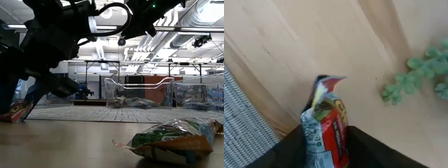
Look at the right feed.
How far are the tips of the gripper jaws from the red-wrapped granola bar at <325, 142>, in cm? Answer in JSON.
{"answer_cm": 2.3}
